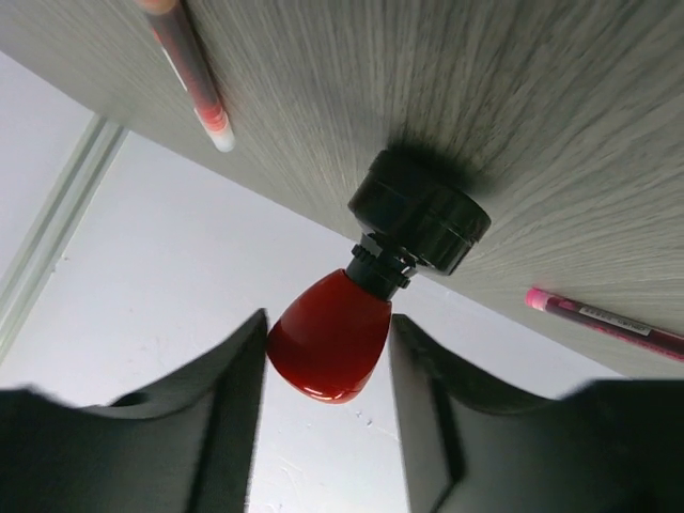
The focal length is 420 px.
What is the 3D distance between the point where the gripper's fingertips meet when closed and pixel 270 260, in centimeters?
33.5

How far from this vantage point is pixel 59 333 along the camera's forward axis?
0.495 metres

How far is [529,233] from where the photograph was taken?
14.5cm

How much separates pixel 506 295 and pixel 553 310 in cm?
8.9

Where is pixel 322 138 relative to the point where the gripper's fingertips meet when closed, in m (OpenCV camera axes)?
(-0.004, -0.063, 0.007)

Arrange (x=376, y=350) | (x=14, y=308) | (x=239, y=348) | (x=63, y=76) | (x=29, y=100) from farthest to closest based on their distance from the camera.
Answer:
(x=14, y=308)
(x=29, y=100)
(x=63, y=76)
(x=376, y=350)
(x=239, y=348)

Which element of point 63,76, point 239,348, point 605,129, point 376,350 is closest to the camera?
point 605,129

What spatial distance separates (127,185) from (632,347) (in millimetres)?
520

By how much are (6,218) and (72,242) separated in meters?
0.066

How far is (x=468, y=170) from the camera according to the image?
11.8cm

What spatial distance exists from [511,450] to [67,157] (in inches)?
22.85

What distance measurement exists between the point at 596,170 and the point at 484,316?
0.388m

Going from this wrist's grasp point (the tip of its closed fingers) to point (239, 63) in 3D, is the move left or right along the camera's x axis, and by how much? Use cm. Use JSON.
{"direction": "left", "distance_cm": 2.7}

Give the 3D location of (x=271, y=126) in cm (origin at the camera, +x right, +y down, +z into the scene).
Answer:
(-3.0, -5.6, 17.6)

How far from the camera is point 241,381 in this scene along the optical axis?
0.328ft

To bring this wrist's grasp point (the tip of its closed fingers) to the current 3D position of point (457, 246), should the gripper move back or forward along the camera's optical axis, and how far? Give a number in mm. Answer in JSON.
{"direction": "back", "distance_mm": 35}

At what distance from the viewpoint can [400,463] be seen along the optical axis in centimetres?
44.8

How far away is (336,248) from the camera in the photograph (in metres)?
0.468

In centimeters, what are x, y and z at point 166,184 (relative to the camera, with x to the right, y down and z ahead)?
(-20.8, -8.8, 49.2)

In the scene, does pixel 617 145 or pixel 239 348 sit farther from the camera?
pixel 239 348

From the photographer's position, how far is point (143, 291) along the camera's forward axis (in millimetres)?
488

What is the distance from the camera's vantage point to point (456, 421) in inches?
2.79

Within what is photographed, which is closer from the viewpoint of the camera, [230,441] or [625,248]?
[230,441]

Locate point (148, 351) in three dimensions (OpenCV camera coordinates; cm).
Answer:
(-22.6, 10.7, 48.3)

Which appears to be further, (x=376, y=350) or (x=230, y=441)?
(x=376, y=350)

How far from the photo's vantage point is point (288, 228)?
0.474 meters
